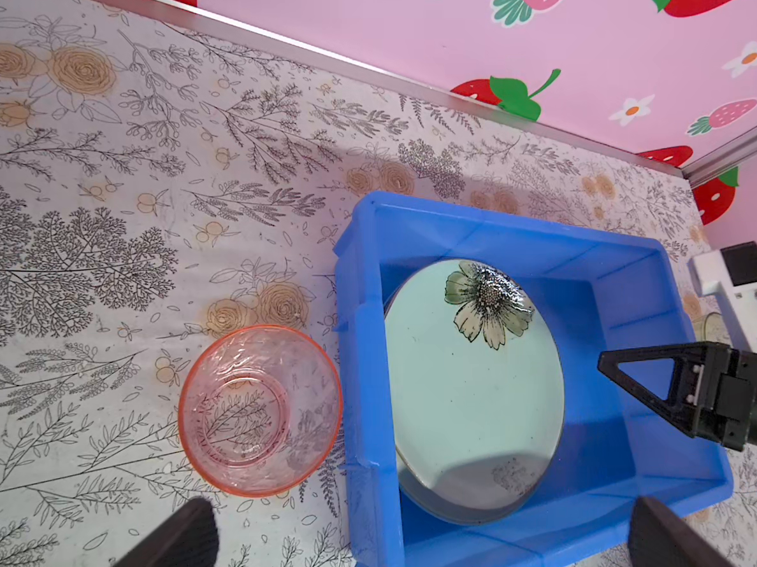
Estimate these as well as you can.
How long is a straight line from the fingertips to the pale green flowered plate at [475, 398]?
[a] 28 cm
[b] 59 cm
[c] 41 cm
a
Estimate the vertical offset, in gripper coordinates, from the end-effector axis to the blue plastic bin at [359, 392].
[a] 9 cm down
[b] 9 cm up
a
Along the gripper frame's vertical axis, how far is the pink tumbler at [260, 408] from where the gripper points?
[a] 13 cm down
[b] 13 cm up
a
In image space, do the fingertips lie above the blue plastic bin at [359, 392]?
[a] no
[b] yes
a
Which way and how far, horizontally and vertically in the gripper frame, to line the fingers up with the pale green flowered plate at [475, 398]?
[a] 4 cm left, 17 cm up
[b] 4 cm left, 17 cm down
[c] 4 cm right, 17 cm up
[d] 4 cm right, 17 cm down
d
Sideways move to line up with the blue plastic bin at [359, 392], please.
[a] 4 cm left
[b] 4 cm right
a
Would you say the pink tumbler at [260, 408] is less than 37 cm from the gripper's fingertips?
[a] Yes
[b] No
a
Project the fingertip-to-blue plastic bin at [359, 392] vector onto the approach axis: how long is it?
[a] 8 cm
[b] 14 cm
b
